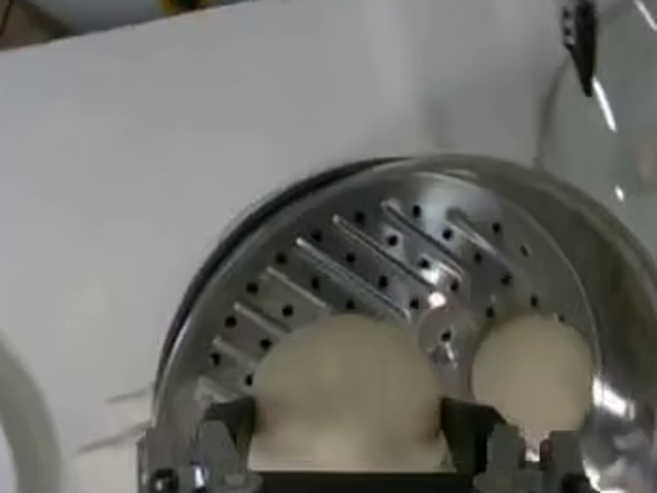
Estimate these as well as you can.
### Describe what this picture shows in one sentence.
A gripper is over a round metal pan with a perforated, slotted surface holding two pale, rounded items, on a white surface with part of a clear lid at the upper right.

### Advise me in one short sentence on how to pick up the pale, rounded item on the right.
Grip it gently from its sides so that it doesn't get squashed, in case it's soft.

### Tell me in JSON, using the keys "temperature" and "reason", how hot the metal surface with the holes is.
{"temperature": null, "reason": "The photo can't show how hot the metal is."}

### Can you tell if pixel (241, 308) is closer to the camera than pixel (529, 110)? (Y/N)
Y

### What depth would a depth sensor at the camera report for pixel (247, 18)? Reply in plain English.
19.1 inches.

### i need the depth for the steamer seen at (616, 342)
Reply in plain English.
It's 14.5 inches away.

